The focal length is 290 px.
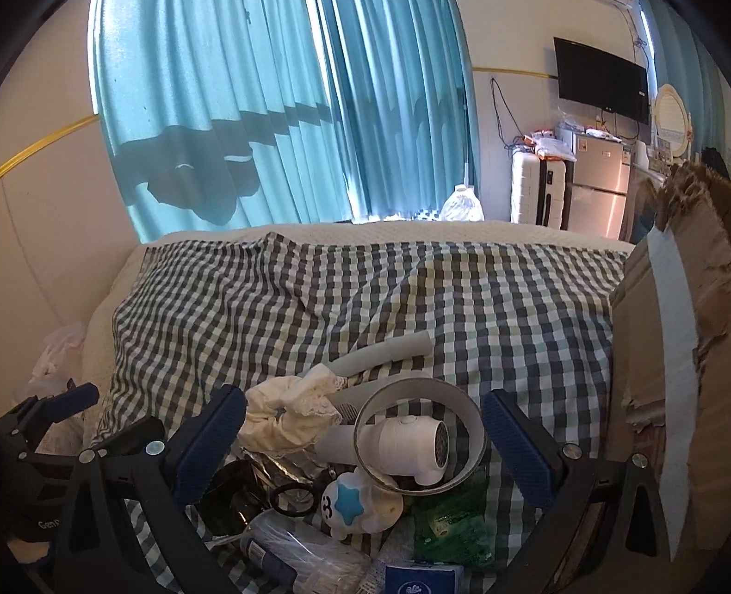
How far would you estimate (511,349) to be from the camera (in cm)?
20.1

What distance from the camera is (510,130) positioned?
1.433 meters

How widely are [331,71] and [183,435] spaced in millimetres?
2157

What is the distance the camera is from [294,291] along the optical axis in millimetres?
314

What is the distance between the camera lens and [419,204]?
6.747ft

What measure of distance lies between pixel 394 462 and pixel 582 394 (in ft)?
0.464

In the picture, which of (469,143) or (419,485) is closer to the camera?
(419,485)

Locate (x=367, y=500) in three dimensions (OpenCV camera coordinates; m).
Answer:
(0.001, 0.131, 0.151)

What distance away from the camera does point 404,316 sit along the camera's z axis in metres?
0.271

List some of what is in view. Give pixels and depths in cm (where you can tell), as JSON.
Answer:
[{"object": "grey ring", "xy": [476, 430]}, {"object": "checked cloth", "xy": [319, 292], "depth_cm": 32.6}, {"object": "clear wrapped bottle", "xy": [296, 555]}, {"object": "blue star", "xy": [361, 502], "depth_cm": 14.9}, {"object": "cream scrunchie", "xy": [291, 414], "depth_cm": 20.1}, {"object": "fridge", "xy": [597, 181]}]

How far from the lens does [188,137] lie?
0.734 meters

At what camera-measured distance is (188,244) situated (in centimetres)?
40.3

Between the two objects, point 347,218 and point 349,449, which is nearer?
point 349,449

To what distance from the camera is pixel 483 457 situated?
164mm

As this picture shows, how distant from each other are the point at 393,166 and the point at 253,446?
6.777ft

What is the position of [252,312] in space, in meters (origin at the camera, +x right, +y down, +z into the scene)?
(-0.129, 0.017, 0.309)

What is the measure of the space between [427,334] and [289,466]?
16.7 centimetres
